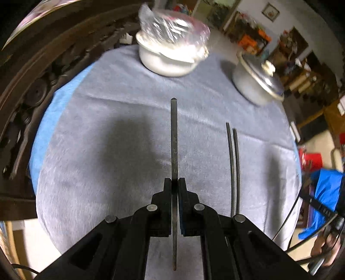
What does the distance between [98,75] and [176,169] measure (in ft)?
0.894

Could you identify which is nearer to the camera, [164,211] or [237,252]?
[237,252]

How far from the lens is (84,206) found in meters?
0.150

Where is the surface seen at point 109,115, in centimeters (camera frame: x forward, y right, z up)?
(20.9, -10.9, 5.7)

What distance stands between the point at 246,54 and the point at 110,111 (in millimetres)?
406

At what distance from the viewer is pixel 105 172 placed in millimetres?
179

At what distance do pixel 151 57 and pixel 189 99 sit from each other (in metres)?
0.126

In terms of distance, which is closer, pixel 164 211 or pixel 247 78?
pixel 164 211

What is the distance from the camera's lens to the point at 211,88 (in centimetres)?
31.3

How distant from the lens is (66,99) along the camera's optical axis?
0.190 metres

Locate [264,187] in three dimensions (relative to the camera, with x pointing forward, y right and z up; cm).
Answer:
(25.4, 22.3, -9.6)

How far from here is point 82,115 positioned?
0.192m

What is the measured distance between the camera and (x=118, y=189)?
176 millimetres

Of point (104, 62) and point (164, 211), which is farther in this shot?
point (104, 62)

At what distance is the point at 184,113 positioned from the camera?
0.838 ft

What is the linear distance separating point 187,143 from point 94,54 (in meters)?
0.343

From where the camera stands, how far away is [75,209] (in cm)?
14.3

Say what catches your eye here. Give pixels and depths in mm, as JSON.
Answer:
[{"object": "grey cloth", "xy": [112, 134], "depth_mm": 200}, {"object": "lidded metal pot", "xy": [256, 79], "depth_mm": 276}, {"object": "dark chopstick", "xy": [174, 138], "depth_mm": 112}]
